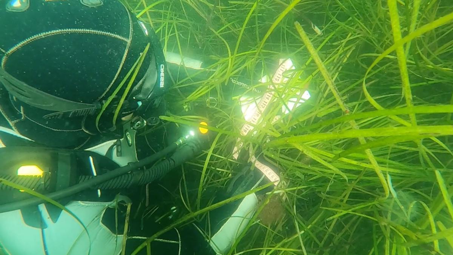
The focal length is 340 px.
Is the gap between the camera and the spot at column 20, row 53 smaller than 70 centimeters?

Yep.

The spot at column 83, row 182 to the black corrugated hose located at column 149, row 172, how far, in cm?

Around 9.2 centimeters.

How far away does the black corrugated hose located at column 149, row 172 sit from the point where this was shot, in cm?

Around 48.4 centimeters.

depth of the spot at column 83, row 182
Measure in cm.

Around 42.2 centimeters.

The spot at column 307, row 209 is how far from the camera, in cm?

Around 68.4 centimeters.

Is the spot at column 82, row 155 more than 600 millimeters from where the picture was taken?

Nope.

